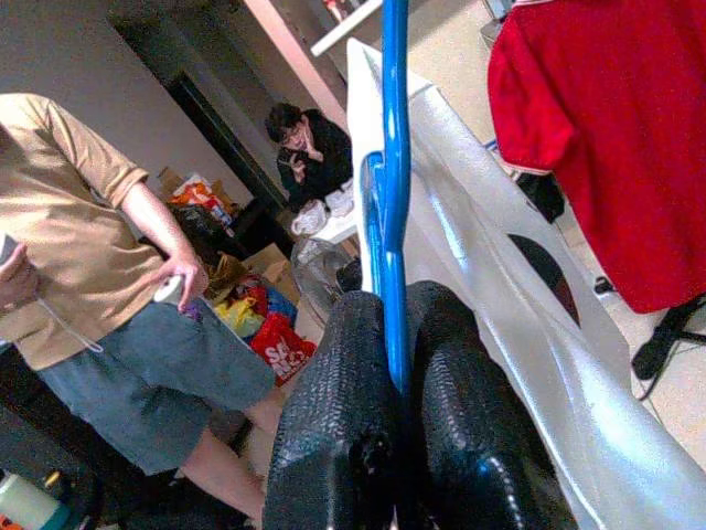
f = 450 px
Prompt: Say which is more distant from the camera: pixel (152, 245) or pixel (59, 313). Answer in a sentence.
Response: Between pixel (152, 245) and pixel (59, 313), the object deeper in the scene is pixel (152, 245).

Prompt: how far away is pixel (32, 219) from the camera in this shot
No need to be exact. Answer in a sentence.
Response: Pixel (32, 219) appears at a camera distance of 874mm.

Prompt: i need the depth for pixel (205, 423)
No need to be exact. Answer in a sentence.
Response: The depth of pixel (205, 423) is 1113mm.

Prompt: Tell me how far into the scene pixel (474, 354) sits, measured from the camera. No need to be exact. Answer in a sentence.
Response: Looking through the camera, pixel (474, 354) is about 69mm away.

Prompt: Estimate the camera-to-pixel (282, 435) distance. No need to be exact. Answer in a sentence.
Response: Along the camera's viewing axis, pixel (282, 435) is 62mm out.

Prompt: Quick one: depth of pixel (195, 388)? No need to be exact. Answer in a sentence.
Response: The camera sees pixel (195, 388) at a depth of 1029mm.

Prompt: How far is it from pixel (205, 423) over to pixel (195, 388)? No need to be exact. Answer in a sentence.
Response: Going straight from pixel (205, 423) to pixel (195, 388) covers 142mm.

